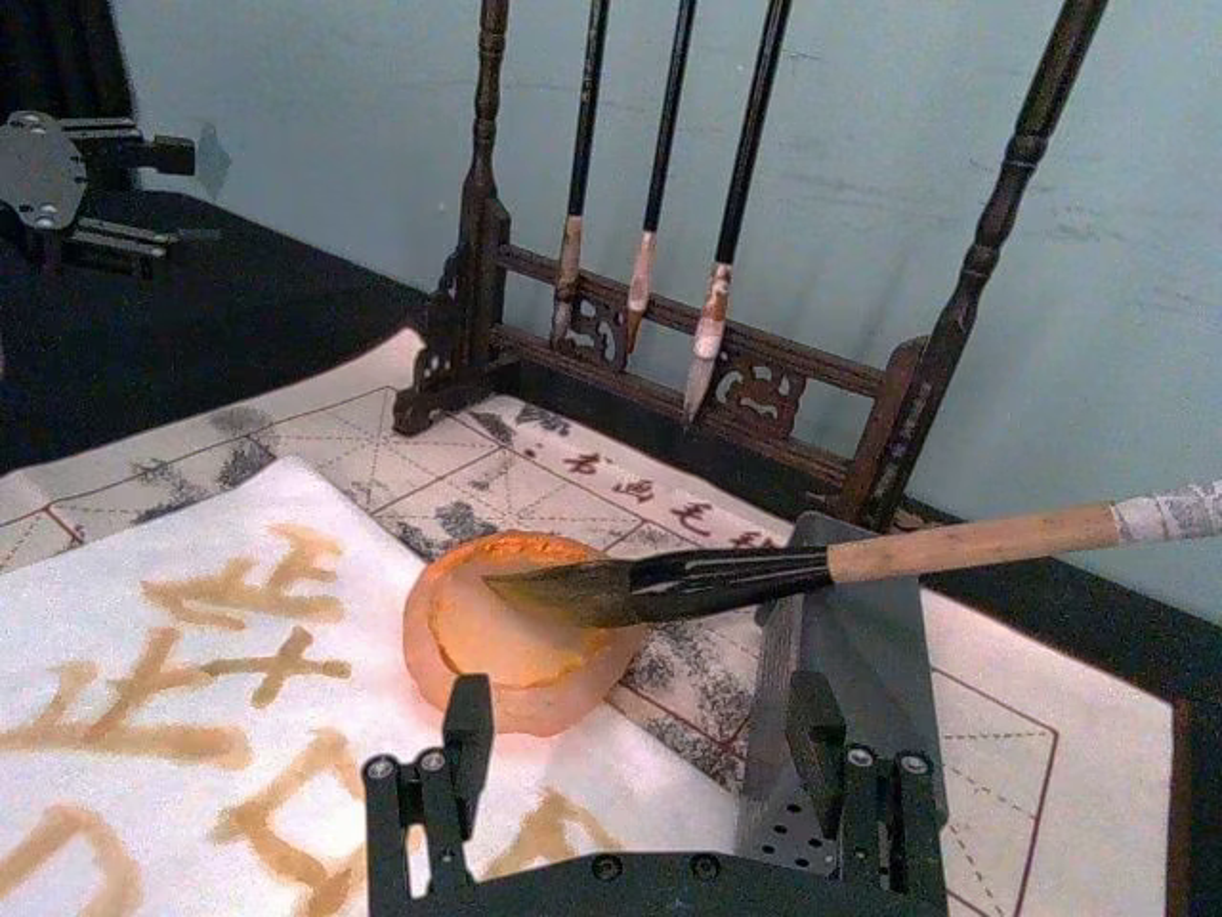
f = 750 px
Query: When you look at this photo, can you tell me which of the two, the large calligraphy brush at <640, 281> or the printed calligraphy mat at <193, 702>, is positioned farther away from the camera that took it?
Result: The farther one is the large calligraphy brush.
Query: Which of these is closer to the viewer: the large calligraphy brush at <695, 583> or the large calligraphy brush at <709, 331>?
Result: The large calligraphy brush at <695, 583> is closer to the camera.
